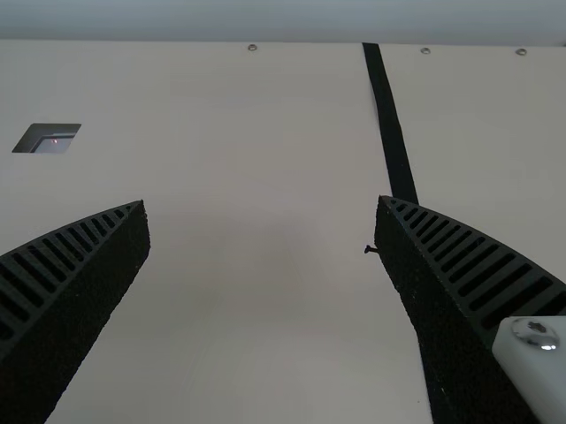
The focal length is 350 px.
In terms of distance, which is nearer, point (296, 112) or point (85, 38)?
point (296, 112)

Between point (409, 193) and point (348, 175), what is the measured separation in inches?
2.46

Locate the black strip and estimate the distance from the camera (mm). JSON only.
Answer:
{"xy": [390, 132], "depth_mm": 399}

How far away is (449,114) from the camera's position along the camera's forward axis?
1.372 ft

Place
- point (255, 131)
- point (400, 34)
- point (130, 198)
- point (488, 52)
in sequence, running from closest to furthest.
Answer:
point (130, 198) → point (255, 131) → point (488, 52) → point (400, 34)

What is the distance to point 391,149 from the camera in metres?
0.382

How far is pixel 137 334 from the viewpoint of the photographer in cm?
26.5

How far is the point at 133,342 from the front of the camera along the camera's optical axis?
261mm

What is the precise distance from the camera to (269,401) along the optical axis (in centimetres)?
23.6

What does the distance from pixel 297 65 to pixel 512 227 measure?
337 millimetres

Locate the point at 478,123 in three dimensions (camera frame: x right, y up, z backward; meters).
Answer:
(0.230, 0.105, -0.409)

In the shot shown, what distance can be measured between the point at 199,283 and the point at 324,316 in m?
0.106

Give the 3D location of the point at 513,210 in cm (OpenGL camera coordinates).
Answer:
(22.1, 0.1, -33.1)

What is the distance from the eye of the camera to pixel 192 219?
33.0 cm

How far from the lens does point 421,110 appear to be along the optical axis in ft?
1.385

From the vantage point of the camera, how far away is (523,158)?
373 mm

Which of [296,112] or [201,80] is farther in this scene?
[201,80]

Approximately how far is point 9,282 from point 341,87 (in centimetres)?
44.1
